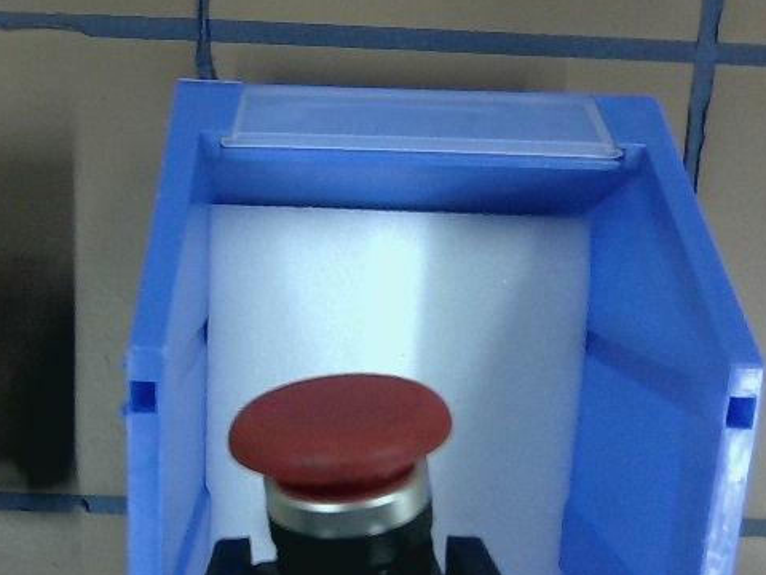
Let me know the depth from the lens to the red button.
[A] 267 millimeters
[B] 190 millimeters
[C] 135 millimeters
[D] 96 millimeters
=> [C] 135 millimeters
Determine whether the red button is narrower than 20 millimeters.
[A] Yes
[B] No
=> [B] No
